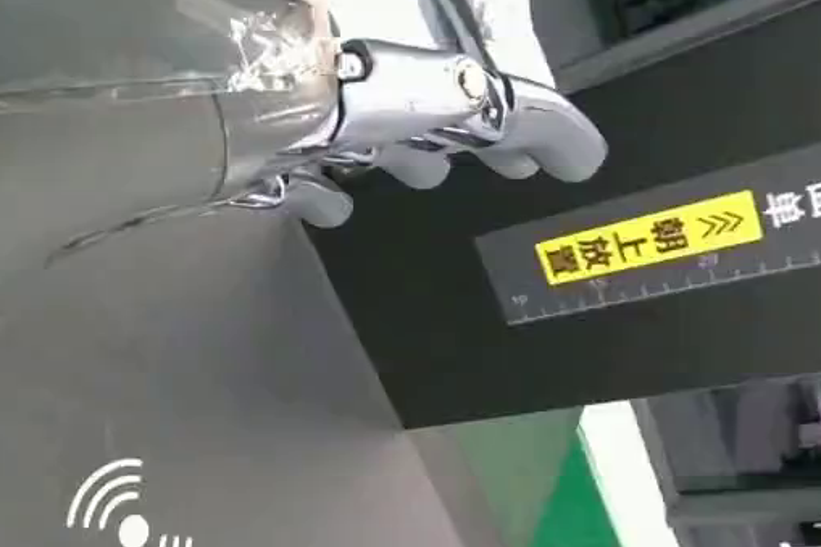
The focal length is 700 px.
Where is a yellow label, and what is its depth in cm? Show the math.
Pixel: (645, 236)
Endpoints: (541, 267), (758, 213)
Apparent size = sqrt((758 - 541)**2 + (267 - 213)**2) = 224 px
True size ~ 8.8 cm
Distance = focal length * true size / apparent size = 700 * 8.8 / 224 = 27.5 cm
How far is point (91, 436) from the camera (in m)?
0.24
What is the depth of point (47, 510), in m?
0.22
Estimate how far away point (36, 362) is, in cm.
23.0
